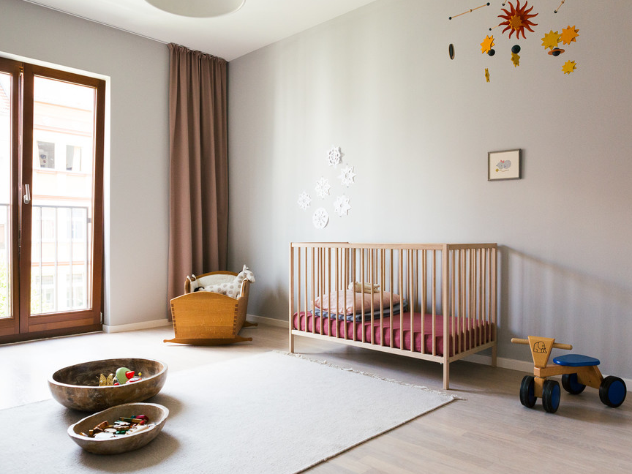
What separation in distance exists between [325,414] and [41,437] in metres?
1.19

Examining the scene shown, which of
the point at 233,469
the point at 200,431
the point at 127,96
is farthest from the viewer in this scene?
the point at 127,96

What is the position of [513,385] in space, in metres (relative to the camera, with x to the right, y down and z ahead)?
(1.08, 0.81, 2.66)

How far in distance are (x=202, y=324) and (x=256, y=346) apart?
1.44ft

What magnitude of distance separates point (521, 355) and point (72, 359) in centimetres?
290

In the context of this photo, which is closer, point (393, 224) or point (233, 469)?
point (233, 469)

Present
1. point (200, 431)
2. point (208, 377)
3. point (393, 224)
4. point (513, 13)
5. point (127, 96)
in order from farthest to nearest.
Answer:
point (127, 96) → point (393, 224) → point (208, 377) → point (200, 431) → point (513, 13)

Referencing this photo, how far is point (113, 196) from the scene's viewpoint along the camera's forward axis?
4117mm

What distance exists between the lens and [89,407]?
6.74ft

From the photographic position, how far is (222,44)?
14.7ft

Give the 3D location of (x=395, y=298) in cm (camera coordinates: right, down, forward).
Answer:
(54, 42, 330)

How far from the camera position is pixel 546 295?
9.40 ft

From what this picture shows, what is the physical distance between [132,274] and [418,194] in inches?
102

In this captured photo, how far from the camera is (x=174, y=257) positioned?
4467mm

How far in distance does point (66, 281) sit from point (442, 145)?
10.8 ft

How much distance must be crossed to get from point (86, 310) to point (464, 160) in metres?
3.30

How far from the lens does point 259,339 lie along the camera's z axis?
3.85 meters

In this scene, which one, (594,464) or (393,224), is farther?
(393,224)

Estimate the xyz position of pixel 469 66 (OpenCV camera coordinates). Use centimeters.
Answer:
(101, -112, 318)

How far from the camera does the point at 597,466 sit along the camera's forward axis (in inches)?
67.6

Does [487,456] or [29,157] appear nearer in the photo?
[487,456]

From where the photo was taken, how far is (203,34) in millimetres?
4252

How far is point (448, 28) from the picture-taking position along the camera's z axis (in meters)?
3.27
